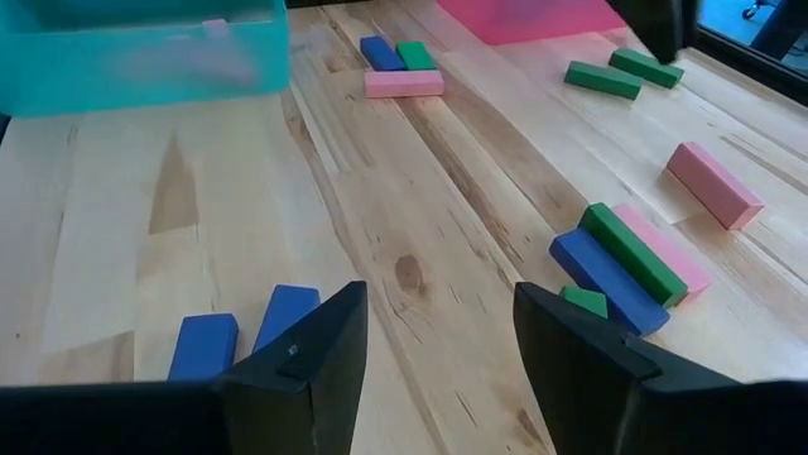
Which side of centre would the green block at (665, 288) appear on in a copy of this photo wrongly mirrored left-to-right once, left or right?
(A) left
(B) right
(A)
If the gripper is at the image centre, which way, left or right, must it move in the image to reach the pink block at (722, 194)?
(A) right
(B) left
(A)
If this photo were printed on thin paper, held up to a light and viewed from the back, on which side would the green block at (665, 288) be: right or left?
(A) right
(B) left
(B)
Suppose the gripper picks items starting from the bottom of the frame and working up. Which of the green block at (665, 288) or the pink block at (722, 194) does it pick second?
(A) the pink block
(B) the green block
(A)
